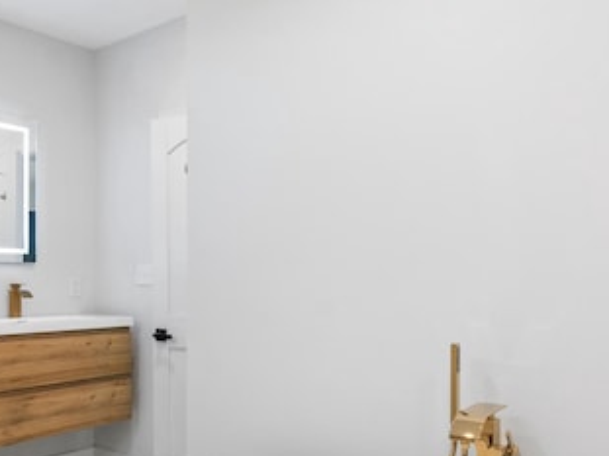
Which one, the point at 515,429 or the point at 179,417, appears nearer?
the point at 515,429

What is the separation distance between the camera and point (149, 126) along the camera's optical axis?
365 centimetres

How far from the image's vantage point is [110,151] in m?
3.89

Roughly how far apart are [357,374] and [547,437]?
0.56m

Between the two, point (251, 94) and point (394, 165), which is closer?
point (394, 165)

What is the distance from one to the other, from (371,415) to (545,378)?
1.72 feet

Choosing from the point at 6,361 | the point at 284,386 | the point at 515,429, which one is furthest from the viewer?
the point at 6,361

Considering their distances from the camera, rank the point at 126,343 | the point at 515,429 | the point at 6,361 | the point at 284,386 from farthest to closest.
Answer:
the point at 126,343 → the point at 6,361 → the point at 284,386 → the point at 515,429

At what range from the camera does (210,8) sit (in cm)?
242

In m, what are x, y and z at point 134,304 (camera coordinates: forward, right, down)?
(3.67, -0.99, 0.45)

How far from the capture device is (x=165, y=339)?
337 centimetres

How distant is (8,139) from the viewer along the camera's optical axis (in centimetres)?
355

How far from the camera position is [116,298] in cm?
377

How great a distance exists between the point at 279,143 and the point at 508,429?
1.14 m

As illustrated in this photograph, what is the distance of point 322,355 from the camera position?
2032 millimetres

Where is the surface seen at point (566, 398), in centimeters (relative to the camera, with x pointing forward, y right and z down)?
(159, 64, 42)

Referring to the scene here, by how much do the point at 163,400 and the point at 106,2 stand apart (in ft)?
6.81

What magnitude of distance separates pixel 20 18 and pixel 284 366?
257cm

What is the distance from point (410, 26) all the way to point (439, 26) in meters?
0.09

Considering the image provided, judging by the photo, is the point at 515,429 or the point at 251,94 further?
the point at 251,94

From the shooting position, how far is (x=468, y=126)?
1.79 meters

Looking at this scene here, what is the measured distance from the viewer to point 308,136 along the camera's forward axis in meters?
2.11

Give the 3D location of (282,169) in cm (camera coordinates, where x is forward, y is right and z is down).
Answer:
(217, -8, -19)
